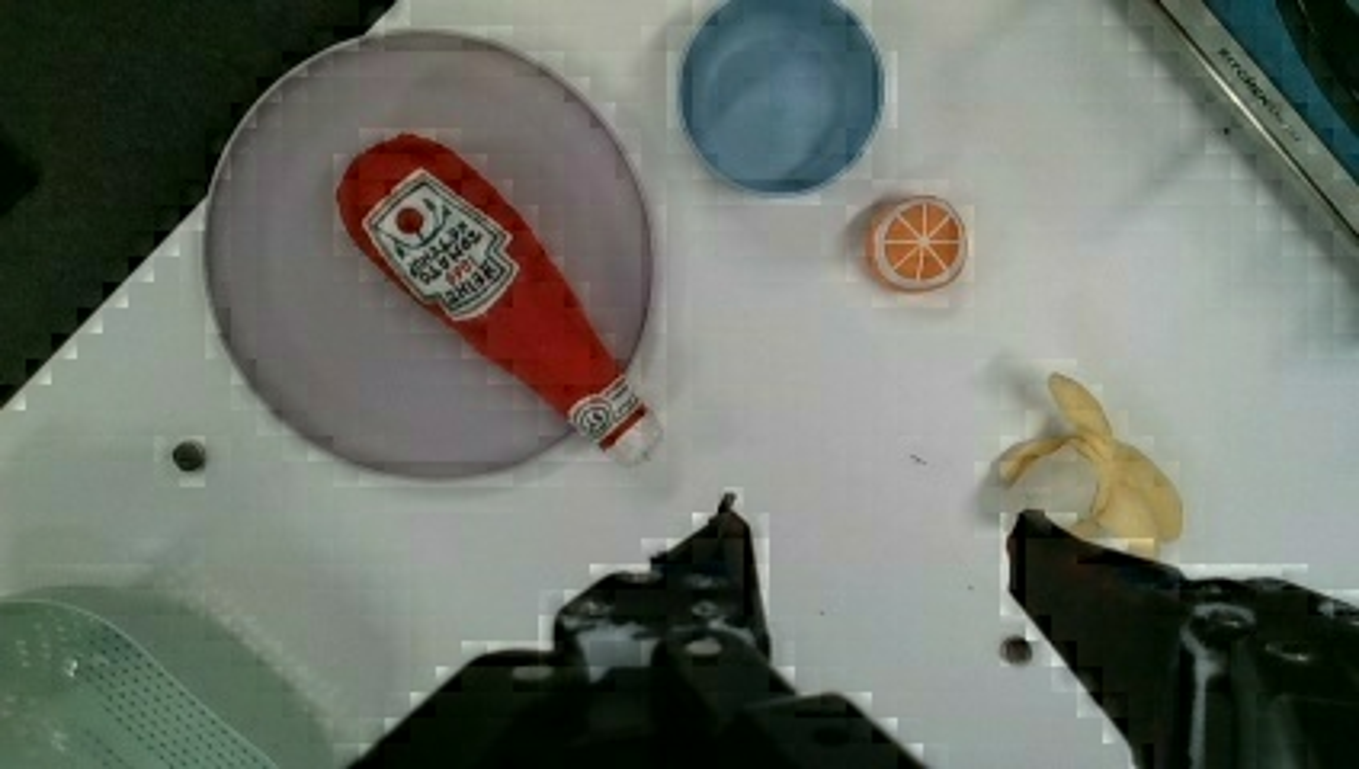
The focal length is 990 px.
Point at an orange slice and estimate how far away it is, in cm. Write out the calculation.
Location: (918, 241)
Edge pixels: (916, 197), (916, 289)
Span in the image = 289 - 197 = 92 px
Physical span ≈ 5.2 cm
Depth = focal length × physical span / span in the image = 990 × 5.2 / 92 = 56.0 cm
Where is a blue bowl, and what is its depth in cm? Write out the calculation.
Location: (780, 88)
Edge pixels: (681, 97), (883, 97)
Span in the image = 883 - 681 = 202 px
Physical span ≈ 10.8 cm
Depth = focal length × physical span / span in the image = 990 × 10.8 / 202 = 52.9 cm
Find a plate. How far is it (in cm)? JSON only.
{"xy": [302, 370], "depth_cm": 55.0}
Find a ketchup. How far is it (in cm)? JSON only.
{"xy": [495, 299], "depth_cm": 50.6}
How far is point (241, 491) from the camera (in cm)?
56.2
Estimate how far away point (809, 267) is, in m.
0.564
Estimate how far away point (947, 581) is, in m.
0.561
